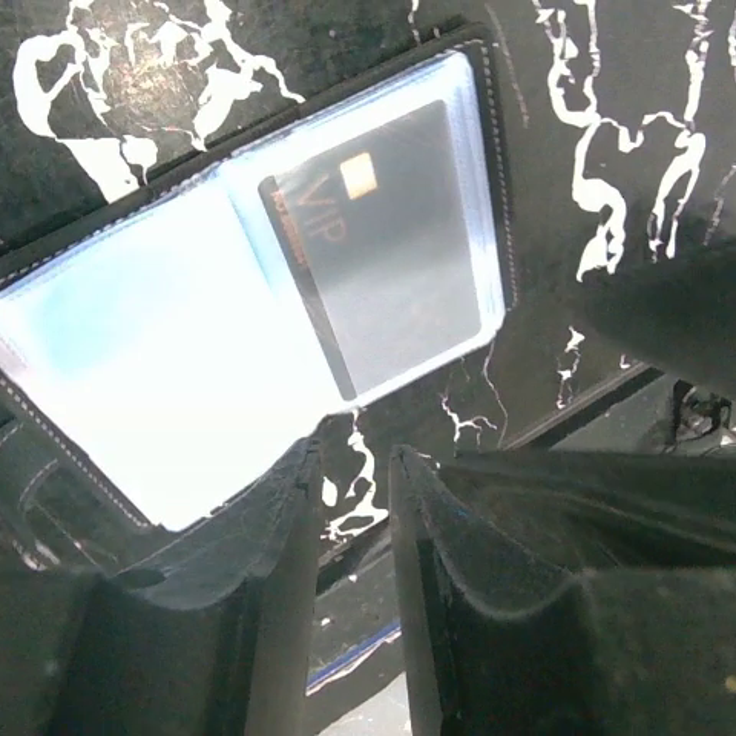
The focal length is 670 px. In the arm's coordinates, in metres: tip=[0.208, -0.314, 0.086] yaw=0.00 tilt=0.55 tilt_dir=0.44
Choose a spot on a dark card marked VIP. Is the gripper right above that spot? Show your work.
Dark card marked VIP: pixel (391, 253)
Where the gripper would land: (257, 333)
Offset right in the image ≈ 0.041 m
Offset up in the image ≈ 0.016 m
Image right, in the arm's axes = (cos(yaw), sin(yaw)) = (cos(0.00), sin(0.00)) = (1.000, 0.000)
Image up, in the arm's axes = (-sin(yaw), cos(yaw)) = (0.000, 1.000)
Move = offset right · image right + offset up · image up = 0.041 · (1.000, 0.000) + 0.016 · (0.000, 1.000) = (0.041, 0.016) m
Target = tip + move = (0.208, -0.314) + (0.041, 0.016) = (0.249, -0.298) m
Length of the move = √(0.041² + 0.016²) = 0.044 m
Lined up (within 0.02 m)? 0.044 ≥ 0.02, so no
